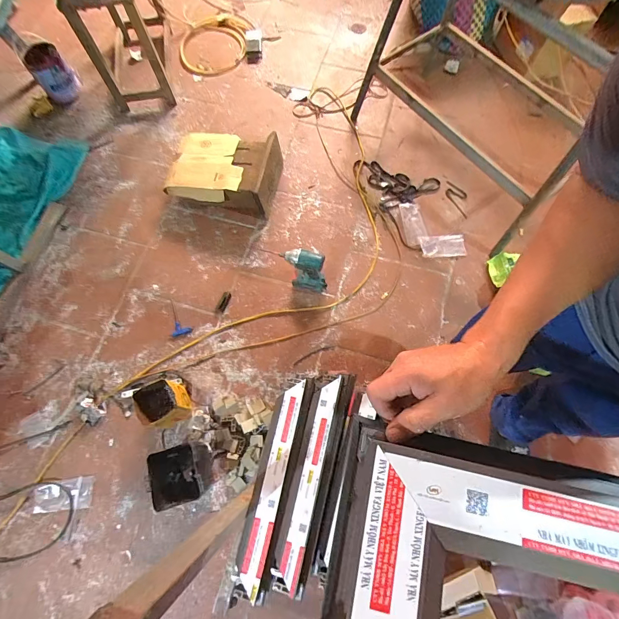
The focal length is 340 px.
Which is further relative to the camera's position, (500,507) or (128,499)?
(128,499)

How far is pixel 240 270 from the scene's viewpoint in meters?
1.318

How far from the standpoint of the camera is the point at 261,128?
1.560 metres

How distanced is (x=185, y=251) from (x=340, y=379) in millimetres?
815

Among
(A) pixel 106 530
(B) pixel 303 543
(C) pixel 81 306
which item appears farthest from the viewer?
(C) pixel 81 306

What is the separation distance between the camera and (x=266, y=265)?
1339 millimetres

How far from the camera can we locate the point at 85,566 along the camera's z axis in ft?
3.375

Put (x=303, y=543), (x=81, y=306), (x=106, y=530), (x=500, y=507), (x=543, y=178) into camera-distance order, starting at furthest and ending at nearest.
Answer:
(x=543, y=178) → (x=81, y=306) → (x=106, y=530) → (x=303, y=543) → (x=500, y=507)

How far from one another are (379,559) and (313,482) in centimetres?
63.6

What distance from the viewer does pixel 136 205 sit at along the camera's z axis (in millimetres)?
1418

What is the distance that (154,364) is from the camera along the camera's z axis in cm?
121.8

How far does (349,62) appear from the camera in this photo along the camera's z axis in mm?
1730

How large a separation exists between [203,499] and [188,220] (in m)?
1.035

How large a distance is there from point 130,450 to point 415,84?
7.049 feet

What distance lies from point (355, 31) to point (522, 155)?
1.142 meters

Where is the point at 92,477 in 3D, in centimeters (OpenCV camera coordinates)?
(-70.7, 54.7, 109.6)

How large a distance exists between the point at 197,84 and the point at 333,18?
3.230 ft

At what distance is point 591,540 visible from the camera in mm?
276

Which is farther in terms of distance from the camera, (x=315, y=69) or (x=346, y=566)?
(x=315, y=69)

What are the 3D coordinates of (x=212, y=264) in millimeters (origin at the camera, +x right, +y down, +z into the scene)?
(-382, -175, 1322)

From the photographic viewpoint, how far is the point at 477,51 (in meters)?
1.596

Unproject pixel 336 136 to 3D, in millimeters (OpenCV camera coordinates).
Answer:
(121, -785, 1528)

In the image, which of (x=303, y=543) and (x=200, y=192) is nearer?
(x=303, y=543)
